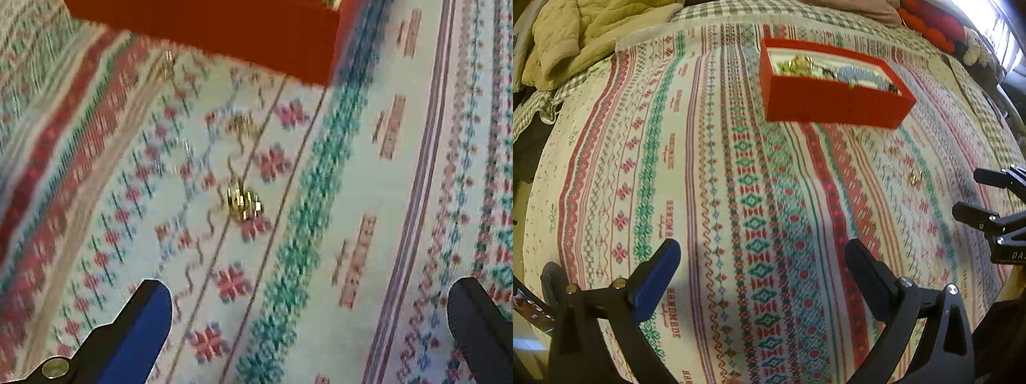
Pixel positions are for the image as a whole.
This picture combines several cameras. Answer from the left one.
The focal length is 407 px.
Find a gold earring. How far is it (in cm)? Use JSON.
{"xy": [242, 205], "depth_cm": 18.0}
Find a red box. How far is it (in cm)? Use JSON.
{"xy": [204, 3], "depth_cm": 17.6}
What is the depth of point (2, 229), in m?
0.17
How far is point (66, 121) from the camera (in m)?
0.19
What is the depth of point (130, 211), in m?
0.17
